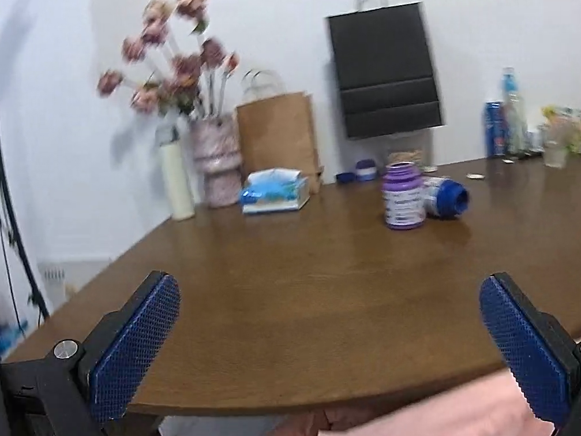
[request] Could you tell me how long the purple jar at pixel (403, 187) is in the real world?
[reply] 4.1 inches.
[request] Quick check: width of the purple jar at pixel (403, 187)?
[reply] 2.4 inches.
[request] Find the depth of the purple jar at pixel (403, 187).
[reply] 21.1 inches.
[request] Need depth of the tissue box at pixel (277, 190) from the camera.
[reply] 29.6 inches.
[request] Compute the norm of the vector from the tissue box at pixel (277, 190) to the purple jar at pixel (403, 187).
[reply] 12.3 inches.
